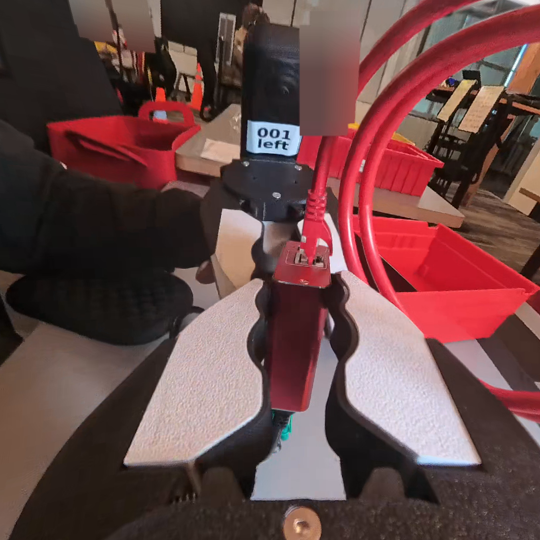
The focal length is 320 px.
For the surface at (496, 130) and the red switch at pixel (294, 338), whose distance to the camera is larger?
the surface at (496, 130)
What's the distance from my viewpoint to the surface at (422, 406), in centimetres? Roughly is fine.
7 centimetres
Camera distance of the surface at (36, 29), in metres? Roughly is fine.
0.94 metres
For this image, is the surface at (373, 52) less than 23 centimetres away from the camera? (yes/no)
yes
